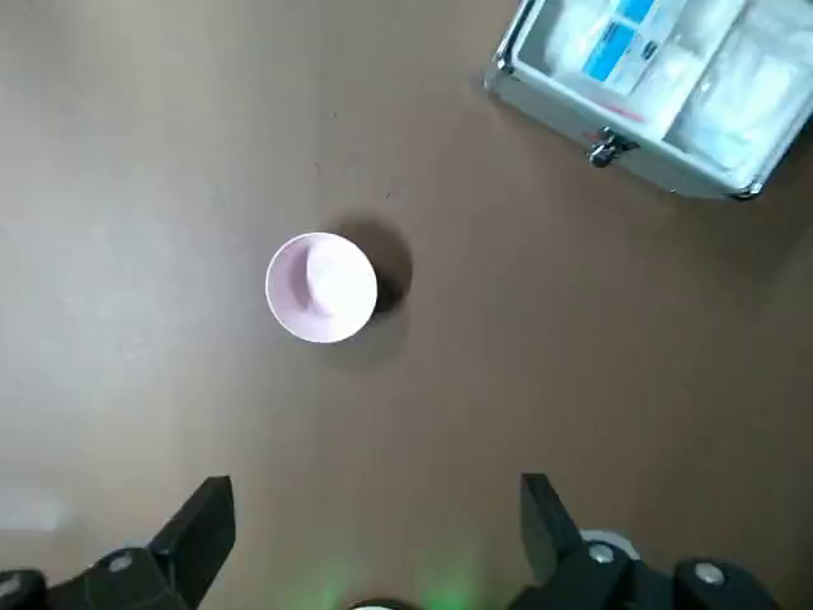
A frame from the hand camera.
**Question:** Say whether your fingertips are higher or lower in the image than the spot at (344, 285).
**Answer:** lower

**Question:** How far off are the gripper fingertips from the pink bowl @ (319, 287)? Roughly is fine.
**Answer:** roughly 43 cm

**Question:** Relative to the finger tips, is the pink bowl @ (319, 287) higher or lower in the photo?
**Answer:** higher

